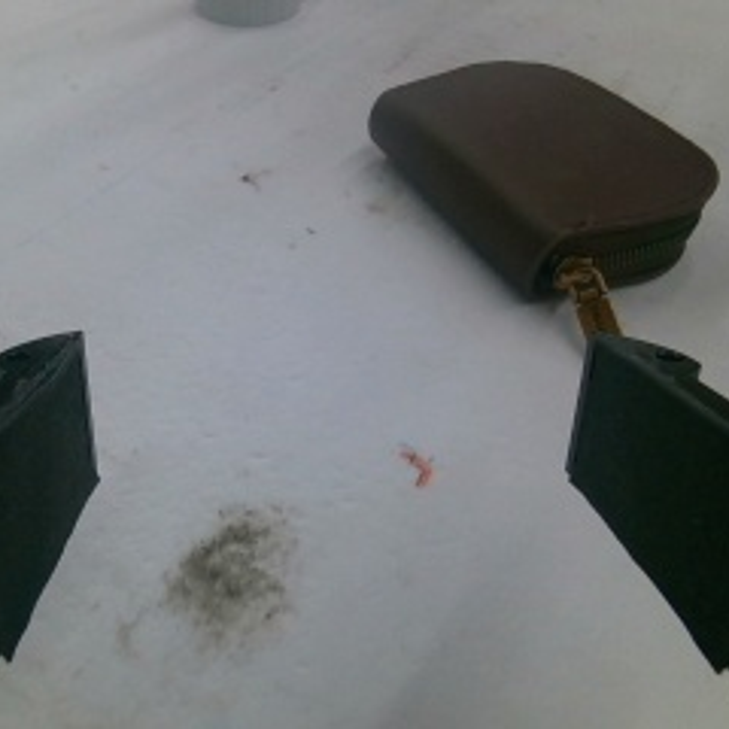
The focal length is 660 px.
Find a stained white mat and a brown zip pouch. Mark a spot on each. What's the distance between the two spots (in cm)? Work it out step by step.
Stained white mat: pixel (132, 229), depth ≈ 23.7 cm
Brown zip pouch: pixel (548, 168), depth ≈ 21.6 cm
Difference across the image ≈ 14.2 cm
Depth difference = 23.7 - 21.6 = 2.1 cm
Distance = sqrt(difference across the image^2 + depth difference^2) = sqrt(14.2^2 + 2.1^2) = 14.4 cm
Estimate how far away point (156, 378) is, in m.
0.187
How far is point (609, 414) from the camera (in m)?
0.098
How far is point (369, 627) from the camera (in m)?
0.138
